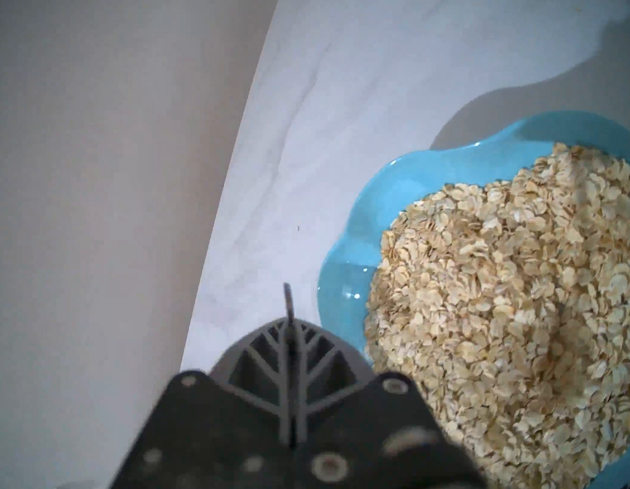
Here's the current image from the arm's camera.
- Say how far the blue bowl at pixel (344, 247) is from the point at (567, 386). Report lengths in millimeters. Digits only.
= 167
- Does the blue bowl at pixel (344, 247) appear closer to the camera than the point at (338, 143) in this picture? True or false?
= true
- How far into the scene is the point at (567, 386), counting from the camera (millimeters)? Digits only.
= 113
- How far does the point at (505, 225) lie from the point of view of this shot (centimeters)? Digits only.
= 15.7
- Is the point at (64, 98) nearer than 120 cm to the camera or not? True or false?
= true
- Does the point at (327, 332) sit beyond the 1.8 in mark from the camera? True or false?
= true
